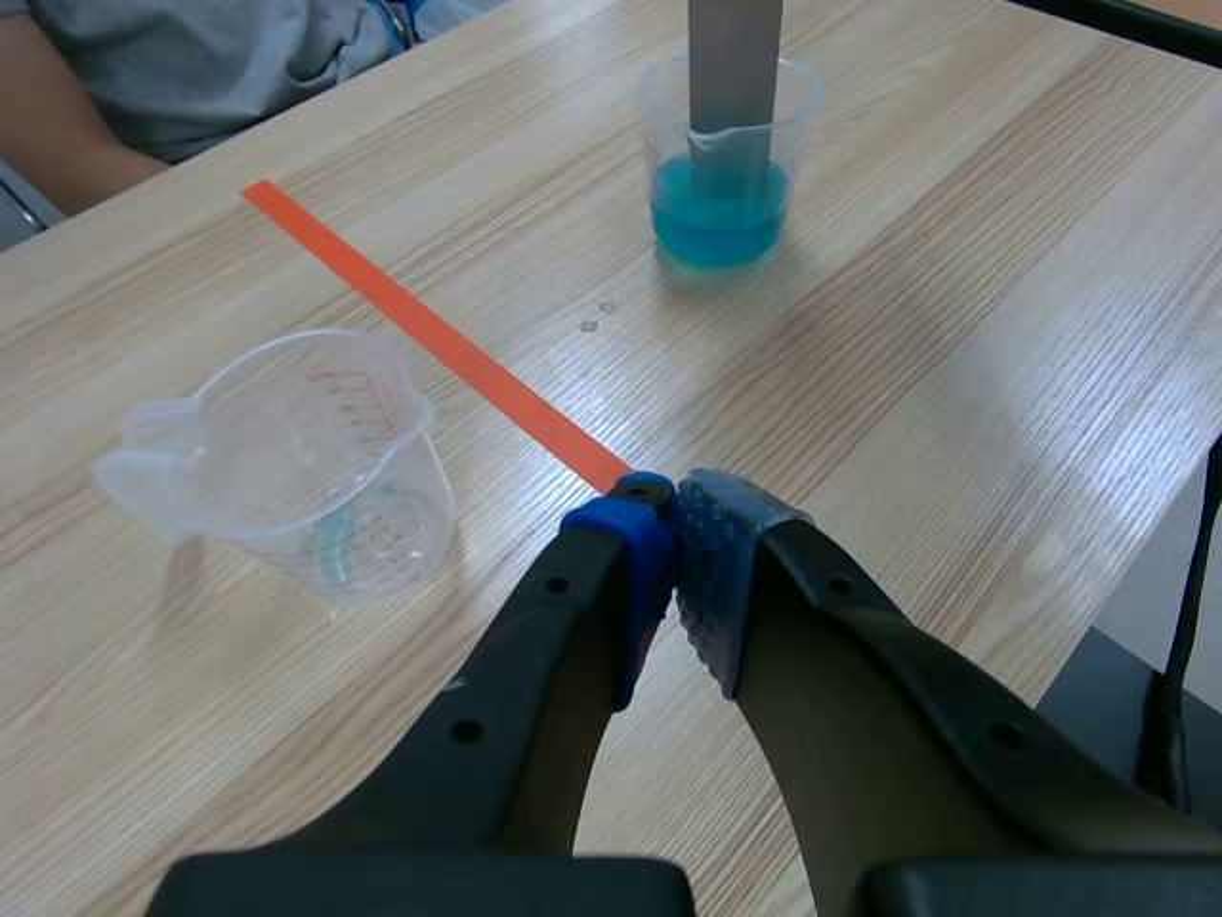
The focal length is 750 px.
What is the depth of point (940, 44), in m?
0.56
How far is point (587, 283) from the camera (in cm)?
43.0
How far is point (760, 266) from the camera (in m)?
0.43
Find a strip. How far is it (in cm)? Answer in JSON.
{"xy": [503, 390], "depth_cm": 38.9}
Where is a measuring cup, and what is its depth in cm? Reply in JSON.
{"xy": [298, 459], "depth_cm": 33.2}
